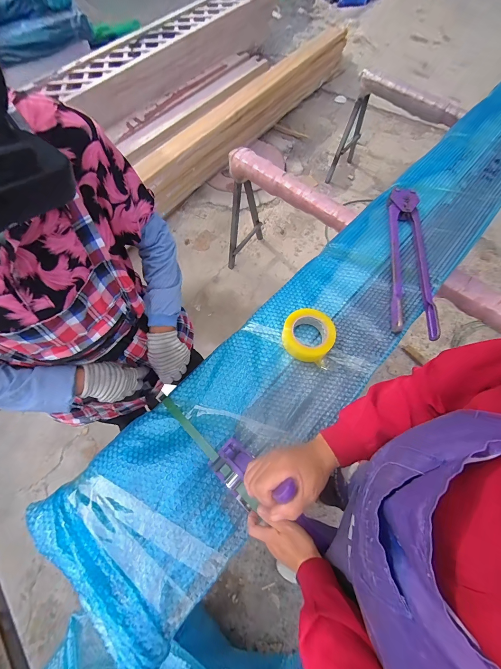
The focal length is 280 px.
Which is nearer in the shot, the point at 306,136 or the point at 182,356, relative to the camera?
the point at 182,356

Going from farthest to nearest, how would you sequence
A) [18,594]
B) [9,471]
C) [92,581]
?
[9,471] > [18,594] > [92,581]

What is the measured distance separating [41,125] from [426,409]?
0.609 m

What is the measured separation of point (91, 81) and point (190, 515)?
2.465m

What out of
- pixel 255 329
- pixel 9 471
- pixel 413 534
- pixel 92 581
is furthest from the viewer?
pixel 9 471

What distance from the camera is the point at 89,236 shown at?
399 mm

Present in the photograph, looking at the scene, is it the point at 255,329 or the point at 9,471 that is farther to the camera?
the point at 9,471

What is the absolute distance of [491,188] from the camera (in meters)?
1.007

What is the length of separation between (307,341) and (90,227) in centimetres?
49.6

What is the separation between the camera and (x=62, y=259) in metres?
0.372

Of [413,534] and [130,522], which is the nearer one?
[413,534]

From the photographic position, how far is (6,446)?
1210mm

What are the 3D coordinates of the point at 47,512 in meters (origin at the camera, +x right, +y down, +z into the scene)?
(-0.369, 0.323, 0.501)

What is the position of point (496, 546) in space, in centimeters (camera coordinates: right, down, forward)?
(17.4, 14.9, 19.5)

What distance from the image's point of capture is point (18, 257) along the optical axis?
0.327 m

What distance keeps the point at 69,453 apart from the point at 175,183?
1.602m

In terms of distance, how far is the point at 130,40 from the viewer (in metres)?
1.867

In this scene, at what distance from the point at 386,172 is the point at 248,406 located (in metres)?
2.392

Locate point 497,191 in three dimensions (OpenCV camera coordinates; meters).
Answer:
(0.907, -0.525, 1.009)

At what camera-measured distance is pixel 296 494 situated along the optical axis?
33.0 centimetres

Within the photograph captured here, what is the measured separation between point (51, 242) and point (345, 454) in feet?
1.604

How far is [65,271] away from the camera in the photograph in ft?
1.239

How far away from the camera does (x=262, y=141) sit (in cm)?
213.7
